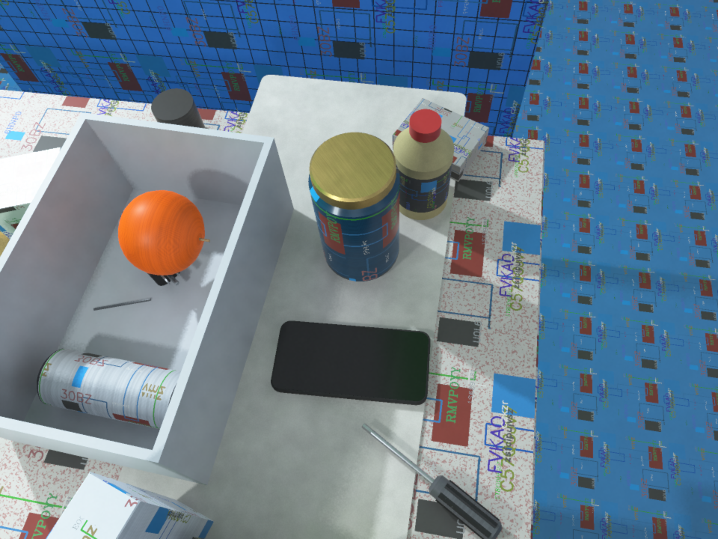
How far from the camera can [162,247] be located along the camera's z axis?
1.682ft

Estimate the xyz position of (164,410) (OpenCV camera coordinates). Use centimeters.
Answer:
(-16.8, 12.1, 49.5)

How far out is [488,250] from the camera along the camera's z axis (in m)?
0.61

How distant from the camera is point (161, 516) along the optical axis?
39.4 cm

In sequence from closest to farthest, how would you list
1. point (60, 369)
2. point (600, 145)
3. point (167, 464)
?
1. point (167, 464)
2. point (60, 369)
3. point (600, 145)

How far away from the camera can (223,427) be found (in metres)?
0.53

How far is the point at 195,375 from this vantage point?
448 millimetres

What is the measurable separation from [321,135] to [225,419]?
1.152 ft

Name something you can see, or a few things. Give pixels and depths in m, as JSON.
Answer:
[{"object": "bottle", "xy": [423, 165], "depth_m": 0.552}, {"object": "phone", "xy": [352, 362], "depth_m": 0.551}]

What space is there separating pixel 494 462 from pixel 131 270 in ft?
1.37

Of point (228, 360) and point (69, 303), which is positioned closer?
point (228, 360)

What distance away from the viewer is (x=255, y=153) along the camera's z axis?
55.8cm

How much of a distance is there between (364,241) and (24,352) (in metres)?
0.33

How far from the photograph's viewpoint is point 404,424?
529mm

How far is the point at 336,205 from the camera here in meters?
0.48

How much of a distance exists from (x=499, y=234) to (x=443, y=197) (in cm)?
7.4

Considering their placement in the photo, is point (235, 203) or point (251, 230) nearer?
point (251, 230)

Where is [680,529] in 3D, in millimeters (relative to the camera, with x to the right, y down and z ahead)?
(691, 557, 1231)
